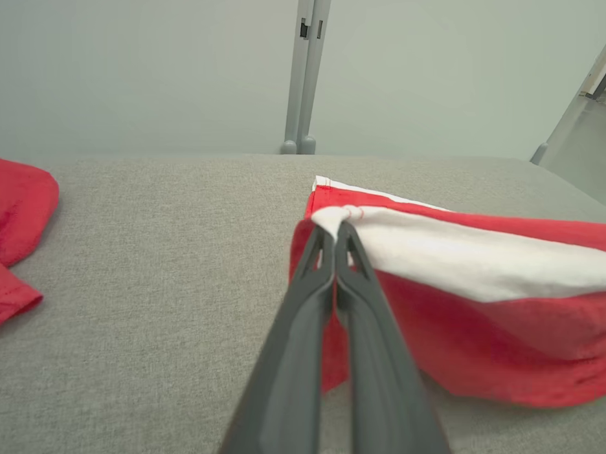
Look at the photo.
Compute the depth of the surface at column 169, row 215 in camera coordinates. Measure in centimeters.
It's about 29.2 centimeters away.
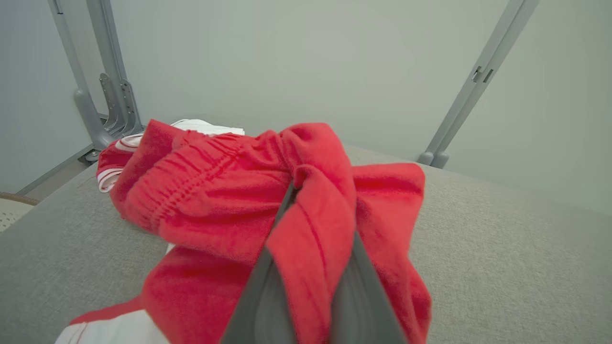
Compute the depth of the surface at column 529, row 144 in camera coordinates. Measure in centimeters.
It's about 63.4 centimeters away.
